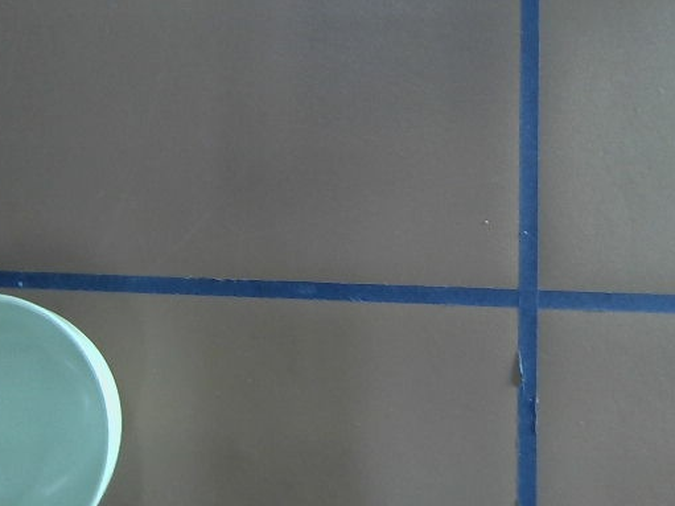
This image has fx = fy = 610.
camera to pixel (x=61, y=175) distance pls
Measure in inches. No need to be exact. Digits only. 14
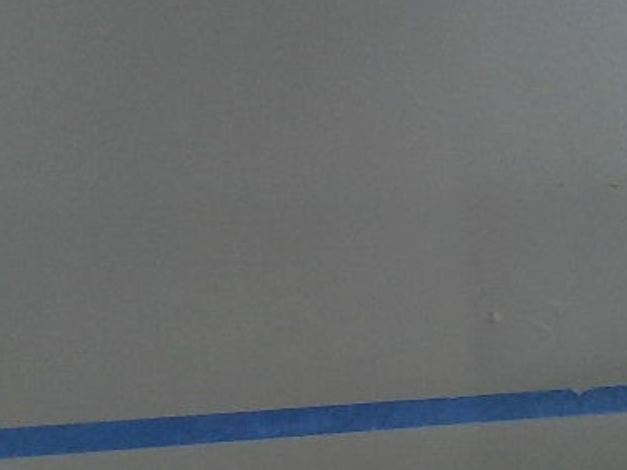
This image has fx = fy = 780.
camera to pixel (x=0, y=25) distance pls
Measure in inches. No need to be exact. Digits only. 12
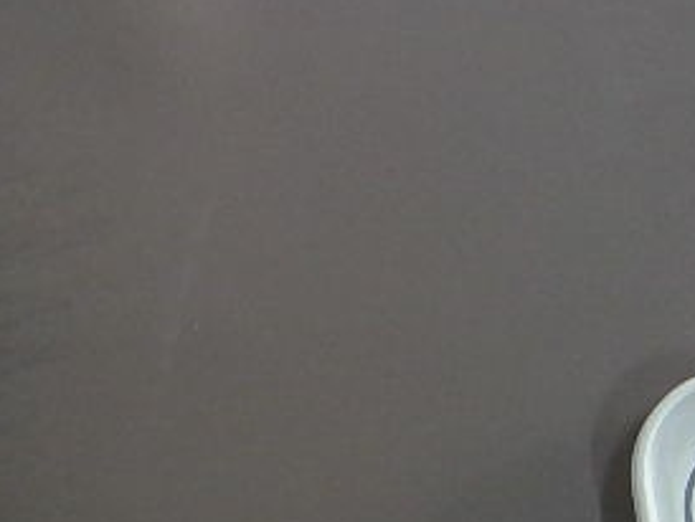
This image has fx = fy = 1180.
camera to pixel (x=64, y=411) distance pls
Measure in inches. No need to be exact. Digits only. 14
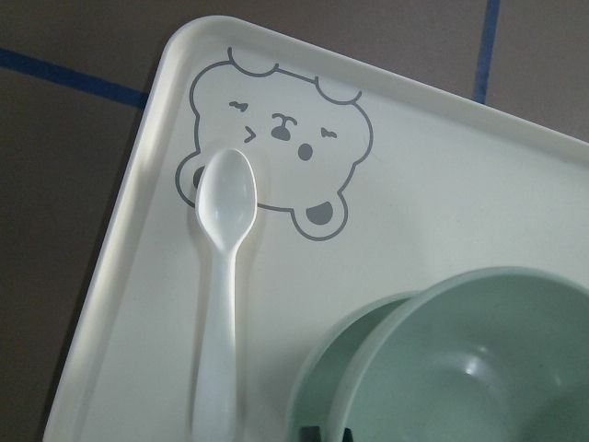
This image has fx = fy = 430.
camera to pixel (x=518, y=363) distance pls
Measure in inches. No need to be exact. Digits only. 8
